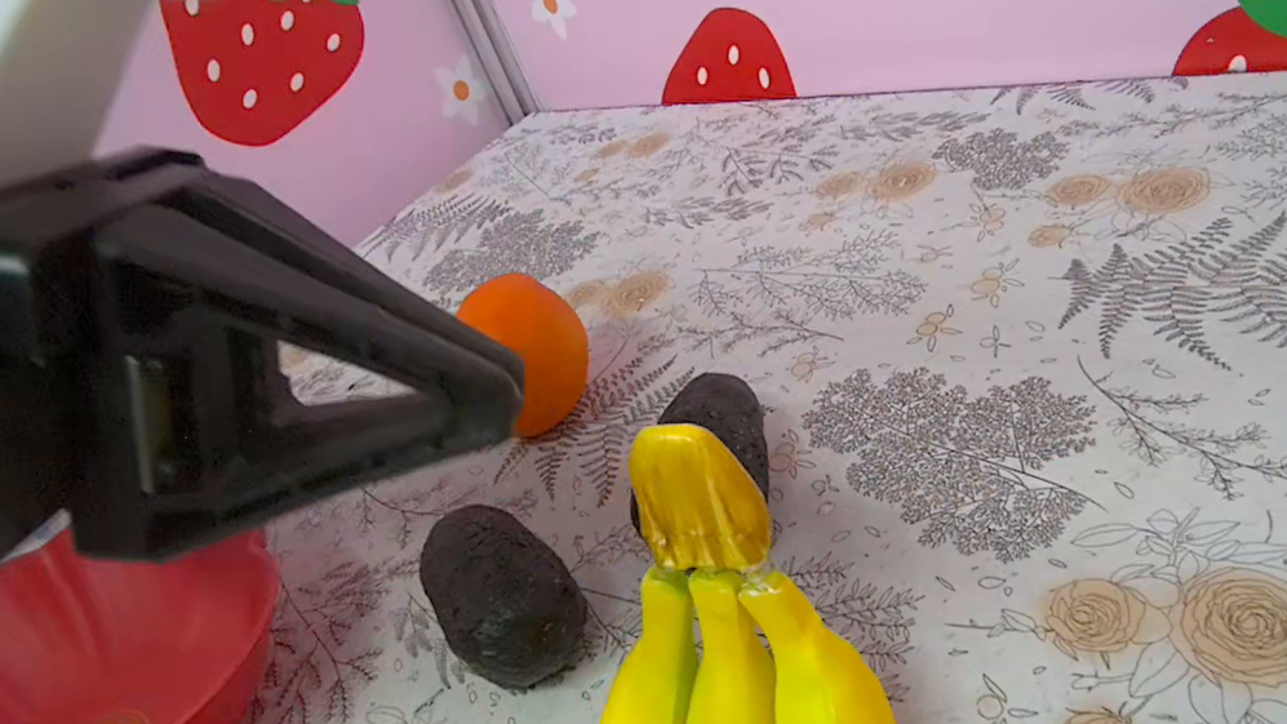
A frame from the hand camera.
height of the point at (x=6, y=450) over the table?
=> 18.4 cm.
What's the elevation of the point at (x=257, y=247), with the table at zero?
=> 19.2 cm.
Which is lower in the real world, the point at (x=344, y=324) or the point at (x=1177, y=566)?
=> The point at (x=1177, y=566).
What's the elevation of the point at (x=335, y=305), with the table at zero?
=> 17.9 cm.
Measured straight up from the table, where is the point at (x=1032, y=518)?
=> 0.0 cm.
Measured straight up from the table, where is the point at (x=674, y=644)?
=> 4.9 cm.
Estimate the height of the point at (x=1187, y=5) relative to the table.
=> 2.4 cm.
